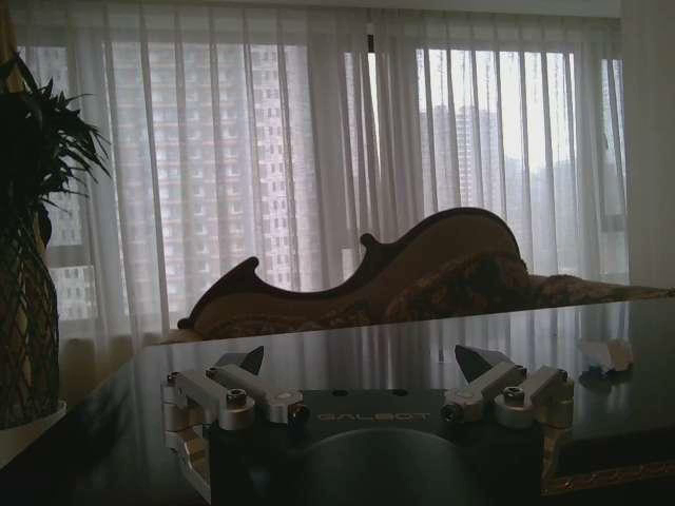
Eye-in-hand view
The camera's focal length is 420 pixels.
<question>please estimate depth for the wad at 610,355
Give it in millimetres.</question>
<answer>446 millimetres</answer>
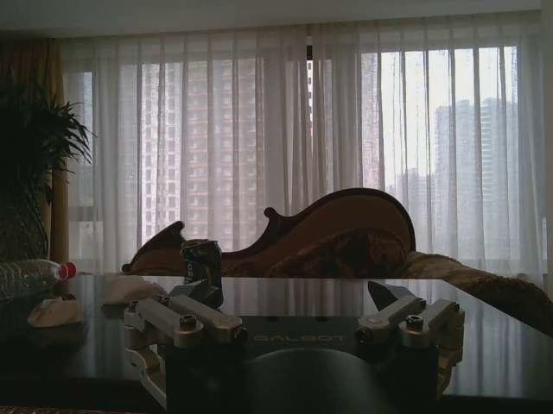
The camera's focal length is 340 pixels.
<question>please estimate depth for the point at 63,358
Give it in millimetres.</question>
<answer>313 millimetres</answer>
